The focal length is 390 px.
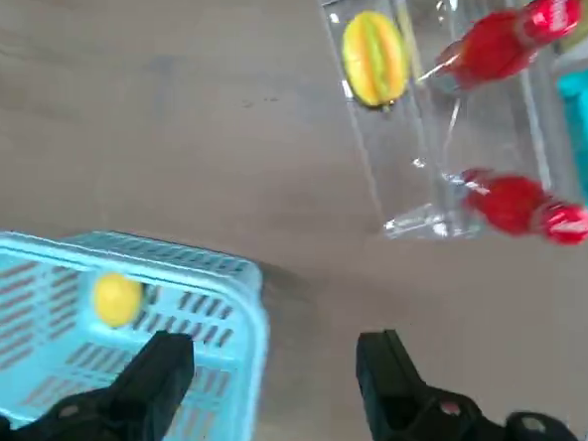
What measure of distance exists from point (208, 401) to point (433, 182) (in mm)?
412

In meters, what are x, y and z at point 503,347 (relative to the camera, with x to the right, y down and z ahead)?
(0.296, 0.179, 0.535)

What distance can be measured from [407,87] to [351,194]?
0.153 metres

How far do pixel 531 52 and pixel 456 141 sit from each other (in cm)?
23.5

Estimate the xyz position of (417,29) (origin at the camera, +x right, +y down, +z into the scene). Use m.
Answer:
(0.152, -0.235, 0.464)

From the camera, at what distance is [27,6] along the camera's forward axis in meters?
0.510

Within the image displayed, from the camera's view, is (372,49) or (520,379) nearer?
(372,49)

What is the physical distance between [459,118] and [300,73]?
211 millimetres

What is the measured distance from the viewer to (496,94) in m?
0.473

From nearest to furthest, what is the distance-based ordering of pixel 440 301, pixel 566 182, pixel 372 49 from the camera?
pixel 566 182 → pixel 372 49 → pixel 440 301

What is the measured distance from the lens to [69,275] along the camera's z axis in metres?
0.534

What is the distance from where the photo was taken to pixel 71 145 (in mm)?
541

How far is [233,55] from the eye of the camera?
49.6 cm

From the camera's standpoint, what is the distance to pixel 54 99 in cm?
53.1

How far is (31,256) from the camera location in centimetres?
37.9

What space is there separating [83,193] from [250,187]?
24.3 cm

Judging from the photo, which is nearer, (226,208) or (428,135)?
(428,135)

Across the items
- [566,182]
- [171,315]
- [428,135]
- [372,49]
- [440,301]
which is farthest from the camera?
[171,315]

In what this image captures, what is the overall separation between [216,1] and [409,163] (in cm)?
32.4

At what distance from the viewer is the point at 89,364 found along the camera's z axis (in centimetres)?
53.1

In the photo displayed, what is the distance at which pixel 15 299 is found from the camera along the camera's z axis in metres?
0.455

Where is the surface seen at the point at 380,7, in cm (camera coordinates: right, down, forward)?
(10.6, -26.1, 46.3)
